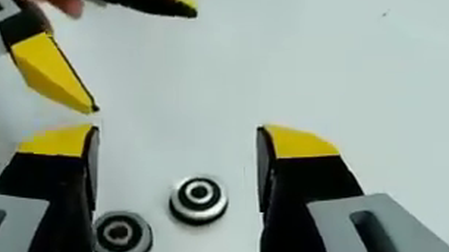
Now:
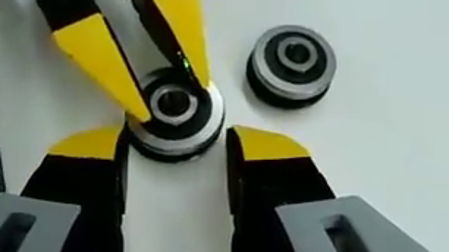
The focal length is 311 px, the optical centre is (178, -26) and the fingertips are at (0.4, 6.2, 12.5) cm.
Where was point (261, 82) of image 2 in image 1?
[179, 212]
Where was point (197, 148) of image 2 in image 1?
out of view
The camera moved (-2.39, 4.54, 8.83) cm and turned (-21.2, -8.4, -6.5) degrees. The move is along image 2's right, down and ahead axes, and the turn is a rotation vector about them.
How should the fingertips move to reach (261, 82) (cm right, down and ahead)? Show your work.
Match in image 1: (179, 212)
Lens distortion: too large to triangulate
Depth by eye ≈ 13.2 cm
Right of the camera ≈ 3.8 cm
Down from the camera ≈ 4.9 cm
From the fingertips = (right, down, depth) - fingertips = (3.8, 4.9, 13.2) - (0.4, 6.2, 12.5) = (3.4, -1.3, 0.7) cm
Between the fingers? maybe
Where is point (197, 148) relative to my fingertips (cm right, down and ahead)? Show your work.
Match in image 1: out of view, so can't triangulate
Depth by eye ≈ 11.1 cm
Right of the camera ≈ 0.8 cm
Down from the camera ≈ 7.0 cm
From the fingertips = (right, down, depth) - fingertips = (0.8, 7.0, 11.1) - (0.4, 6.2, 12.5) = (0.4, 0.8, -1.4) cm
Between the fingers? yes
